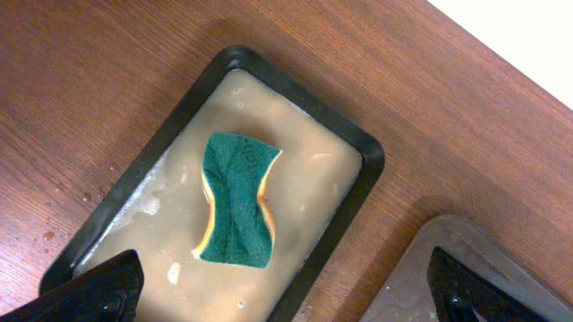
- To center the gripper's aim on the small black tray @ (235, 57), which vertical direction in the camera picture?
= up
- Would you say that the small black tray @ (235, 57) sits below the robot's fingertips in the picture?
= No.
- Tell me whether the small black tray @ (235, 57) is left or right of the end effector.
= left
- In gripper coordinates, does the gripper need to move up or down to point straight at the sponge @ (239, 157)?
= down
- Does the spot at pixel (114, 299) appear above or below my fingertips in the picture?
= Below.
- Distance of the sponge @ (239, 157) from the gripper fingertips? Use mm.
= 175
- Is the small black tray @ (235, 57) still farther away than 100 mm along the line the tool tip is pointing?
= Yes.
